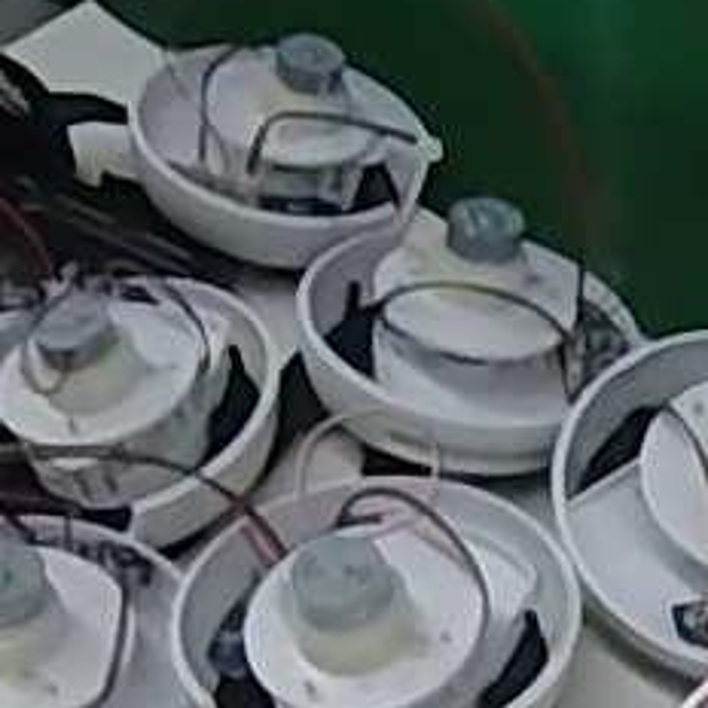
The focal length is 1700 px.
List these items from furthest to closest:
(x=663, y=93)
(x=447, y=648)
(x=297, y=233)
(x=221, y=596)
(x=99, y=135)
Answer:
(x=663, y=93), (x=99, y=135), (x=297, y=233), (x=221, y=596), (x=447, y=648)

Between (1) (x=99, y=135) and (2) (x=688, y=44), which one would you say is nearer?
(1) (x=99, y=135)

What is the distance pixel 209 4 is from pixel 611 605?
0.458m

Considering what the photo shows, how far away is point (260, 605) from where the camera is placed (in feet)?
1.477

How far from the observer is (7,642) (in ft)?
1.446

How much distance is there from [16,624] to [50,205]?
0.224 m

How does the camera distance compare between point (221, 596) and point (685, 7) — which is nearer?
point (221, 596)

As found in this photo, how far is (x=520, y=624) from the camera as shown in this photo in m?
0.463

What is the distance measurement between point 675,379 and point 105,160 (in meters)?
0.253

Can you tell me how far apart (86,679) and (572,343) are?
0.177 m

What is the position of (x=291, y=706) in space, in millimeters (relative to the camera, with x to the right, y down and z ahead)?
(-16, 89, 429)

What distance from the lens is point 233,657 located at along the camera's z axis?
462 millimetres

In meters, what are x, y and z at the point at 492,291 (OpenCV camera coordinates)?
(0.041, -0.019, 0.508)

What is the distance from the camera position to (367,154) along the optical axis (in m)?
0.600

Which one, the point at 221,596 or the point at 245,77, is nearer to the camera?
the point at 221,596

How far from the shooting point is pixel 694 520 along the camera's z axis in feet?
1.490

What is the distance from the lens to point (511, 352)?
518mm

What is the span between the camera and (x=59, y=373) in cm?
50.2

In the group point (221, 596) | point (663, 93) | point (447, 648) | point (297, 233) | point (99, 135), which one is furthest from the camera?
point (663, 93)

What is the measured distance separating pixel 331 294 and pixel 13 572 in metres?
0.151

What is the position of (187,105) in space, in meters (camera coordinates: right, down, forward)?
(-0.058, -0.088, 0.620)

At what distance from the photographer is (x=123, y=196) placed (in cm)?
61.9

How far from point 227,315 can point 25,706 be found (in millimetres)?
161
